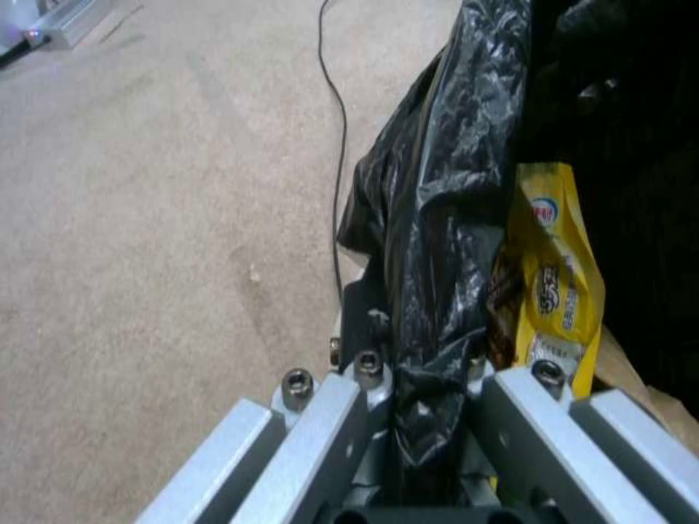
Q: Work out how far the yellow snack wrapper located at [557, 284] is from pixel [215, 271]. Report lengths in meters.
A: 0.492 metres
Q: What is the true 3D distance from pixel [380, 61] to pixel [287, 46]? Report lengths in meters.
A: 0.267 metres
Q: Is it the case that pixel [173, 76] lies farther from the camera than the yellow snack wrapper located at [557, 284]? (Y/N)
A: Y
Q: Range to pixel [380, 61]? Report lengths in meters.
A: 0.888 metres
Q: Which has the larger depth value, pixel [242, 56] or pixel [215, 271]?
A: pixel [242, 56]
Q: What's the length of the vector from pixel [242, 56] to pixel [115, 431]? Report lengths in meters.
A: 0.773 metres
